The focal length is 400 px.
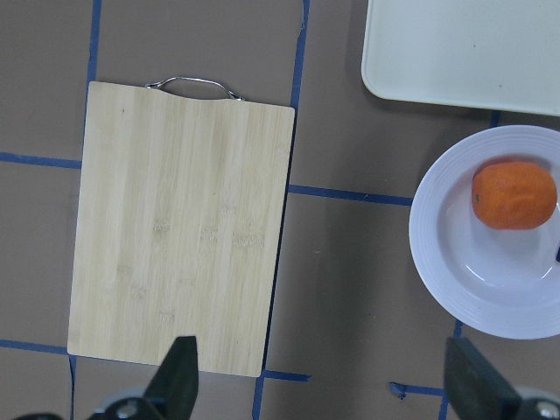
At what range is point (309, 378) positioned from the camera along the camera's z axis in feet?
1.702

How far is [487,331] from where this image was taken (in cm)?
49.5

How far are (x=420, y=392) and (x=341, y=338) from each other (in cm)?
12.6

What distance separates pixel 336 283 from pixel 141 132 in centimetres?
29.9

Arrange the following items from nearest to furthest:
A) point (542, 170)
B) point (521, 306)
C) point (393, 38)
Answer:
1. point (542, 170)
2. point (393, 38)
3. point (521, 306)

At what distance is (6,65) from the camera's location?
0.476 meters

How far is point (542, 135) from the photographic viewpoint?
0.450 metres

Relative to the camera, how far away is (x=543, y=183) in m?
0.425

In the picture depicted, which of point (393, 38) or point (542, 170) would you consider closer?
point (542, 170)

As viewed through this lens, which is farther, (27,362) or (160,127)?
(27,362)

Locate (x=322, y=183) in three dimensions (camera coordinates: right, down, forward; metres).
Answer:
(0.047, -0.032, 0.493)

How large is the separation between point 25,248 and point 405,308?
479 millimetres

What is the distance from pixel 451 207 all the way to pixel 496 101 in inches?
5.55

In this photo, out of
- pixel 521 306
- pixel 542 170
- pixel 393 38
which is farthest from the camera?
pixel 521 306

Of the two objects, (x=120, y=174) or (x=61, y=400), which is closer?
(x=120, y=174)

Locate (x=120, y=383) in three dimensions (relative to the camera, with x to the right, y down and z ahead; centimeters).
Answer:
(-21.0, 22.4, 51.9)

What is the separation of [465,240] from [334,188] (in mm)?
168

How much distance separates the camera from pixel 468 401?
0.420 ft

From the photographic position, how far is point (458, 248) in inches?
19.27

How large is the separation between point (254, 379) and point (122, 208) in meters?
0.270

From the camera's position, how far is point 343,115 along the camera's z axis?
48.3 cm

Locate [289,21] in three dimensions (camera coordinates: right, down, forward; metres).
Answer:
(0.006, -0.219, 0.471)

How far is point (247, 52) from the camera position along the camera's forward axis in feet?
1.558
